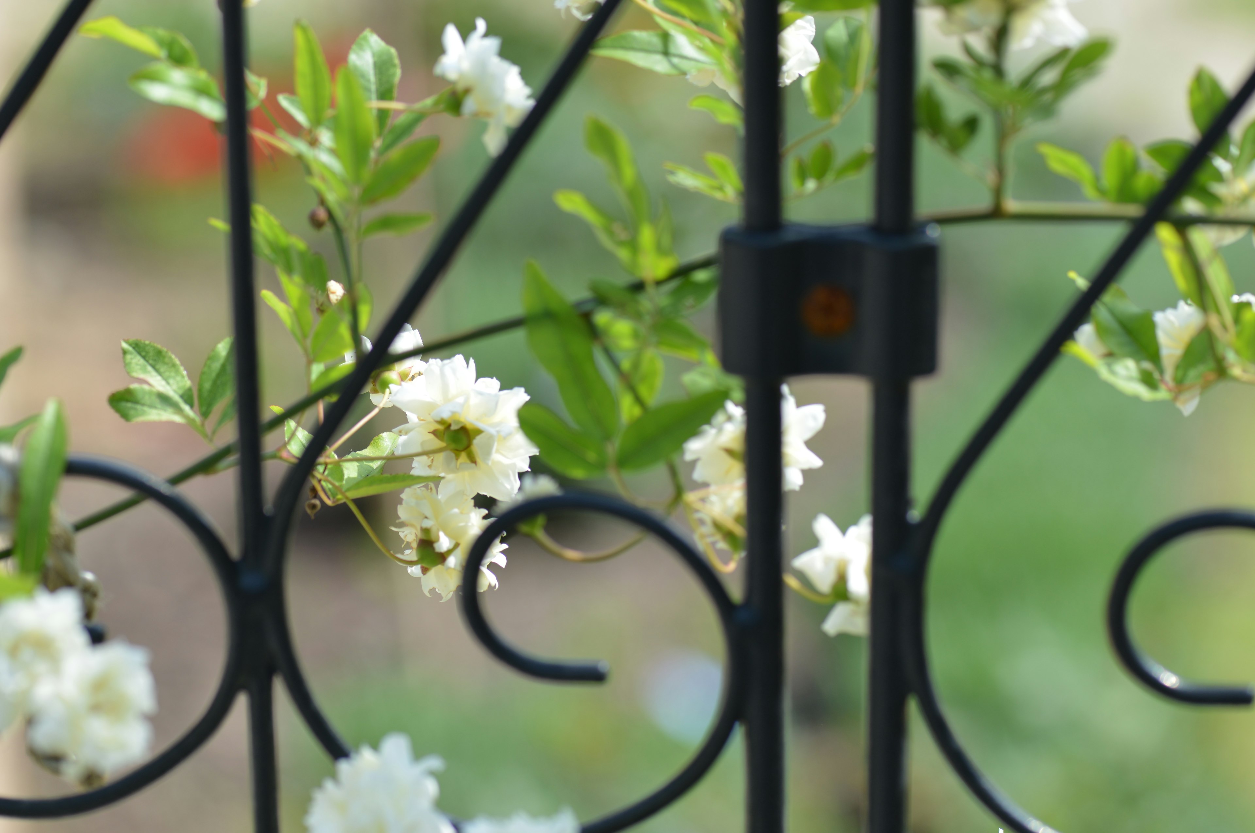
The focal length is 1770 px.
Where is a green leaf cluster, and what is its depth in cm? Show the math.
Location: (176, 388)
Edge pixels: (109, 394), (234, 394)
Size in the image = 234 - 109 = 125 px
True size ≈ 2.8 cm
Distance = focal length * true size / size in the image = 1770 * 2.8 / 125 = 39.6 cm
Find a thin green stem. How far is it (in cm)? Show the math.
Location: (335, 385)
Edge pixels: (74, 526), (712, 255)
Size in the image = sqrt((712 - 74)^2 + (526 - 255)^2) = 693 px
True size ≈ 15.9 cm
Distance = focal length * true size / size in the image = 1770 * 15.9 / 693 = 40.6 cm
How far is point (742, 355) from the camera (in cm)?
35.7
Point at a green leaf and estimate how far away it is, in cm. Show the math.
Location: (567, 355)
Edge pixels: (527, 262), (608, 438)
Size in the image = sqrt((608 - 527)^2 + (438 - 262)^2) = 194 px
True size ≈ 4.0 cm
Distance = focal length * true size / size in the image = 1770 * 4.0 / 194 = 36.5 cm
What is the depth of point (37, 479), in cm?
34.1
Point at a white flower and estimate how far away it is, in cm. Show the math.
Location: (94, 713)
Edge pixels: (59, 772), (134, 646)
Size in the image = sqrt((134 - 59)^2 + (772 - 646)^2) = 147 px
True size ≈ 2.8 cm
Distance = focal length * true size / size in the image = 1770 * 2.8 / 147 = 33.7 cm
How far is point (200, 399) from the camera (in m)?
0.41
